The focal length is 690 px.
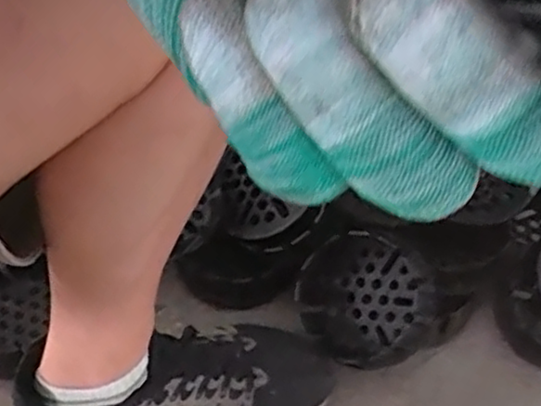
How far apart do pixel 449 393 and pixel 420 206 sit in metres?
0.553

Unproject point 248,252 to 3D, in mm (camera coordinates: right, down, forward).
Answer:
(-23, 51, 711)

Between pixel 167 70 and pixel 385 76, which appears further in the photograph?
pixel 167 70

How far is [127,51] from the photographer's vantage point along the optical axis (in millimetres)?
336

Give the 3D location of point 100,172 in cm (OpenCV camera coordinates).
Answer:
(-9.8, -1.8, 39.7)

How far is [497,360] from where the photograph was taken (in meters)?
0.659

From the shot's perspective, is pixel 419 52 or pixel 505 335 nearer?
pixel 419 52

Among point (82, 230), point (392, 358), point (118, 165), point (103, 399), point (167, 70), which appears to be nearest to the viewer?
point (167, 70)

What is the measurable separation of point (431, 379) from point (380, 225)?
16.1 centimetres

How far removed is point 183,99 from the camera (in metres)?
0.346

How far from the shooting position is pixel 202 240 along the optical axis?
2.338 feet

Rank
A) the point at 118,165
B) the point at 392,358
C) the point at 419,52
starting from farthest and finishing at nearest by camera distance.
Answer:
the point at 392,358 > the point at 118,165 > the point at 419,52

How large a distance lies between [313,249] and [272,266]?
0.187ft

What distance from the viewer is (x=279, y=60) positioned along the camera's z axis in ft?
0.408

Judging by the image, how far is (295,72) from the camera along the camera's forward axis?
12.3cm

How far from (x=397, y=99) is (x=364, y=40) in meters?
0.013

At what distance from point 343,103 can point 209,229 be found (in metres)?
0.589

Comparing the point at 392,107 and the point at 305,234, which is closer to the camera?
the point at 392,107

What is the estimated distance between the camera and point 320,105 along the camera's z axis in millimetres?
123

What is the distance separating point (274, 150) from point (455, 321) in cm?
57.2

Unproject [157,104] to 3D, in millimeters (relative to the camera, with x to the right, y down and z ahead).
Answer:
(-58, -50, 352)

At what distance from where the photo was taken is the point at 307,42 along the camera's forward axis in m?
0.119

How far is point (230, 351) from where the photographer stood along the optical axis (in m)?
0.624
